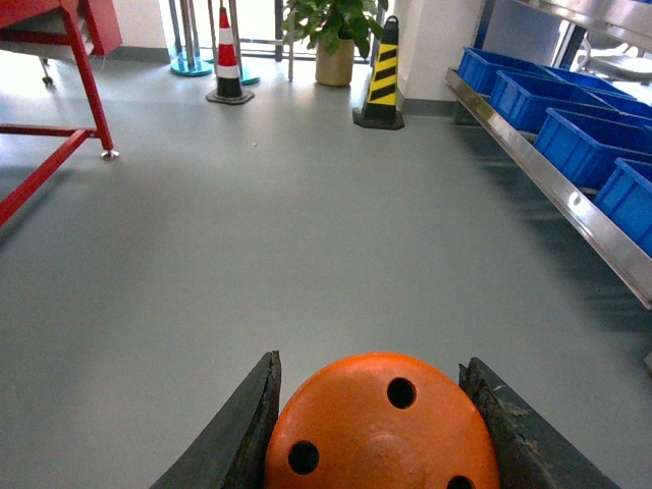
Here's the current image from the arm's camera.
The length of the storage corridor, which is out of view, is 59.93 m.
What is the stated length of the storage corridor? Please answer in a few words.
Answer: 59.93 m
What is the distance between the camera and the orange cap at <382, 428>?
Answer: It's about 3.0 in away.
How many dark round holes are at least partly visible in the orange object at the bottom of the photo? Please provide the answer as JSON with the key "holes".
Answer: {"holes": 3}
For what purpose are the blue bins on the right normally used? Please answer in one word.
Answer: Storage
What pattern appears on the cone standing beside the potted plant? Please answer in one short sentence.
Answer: The cone has diagonal black and yellow stripes.
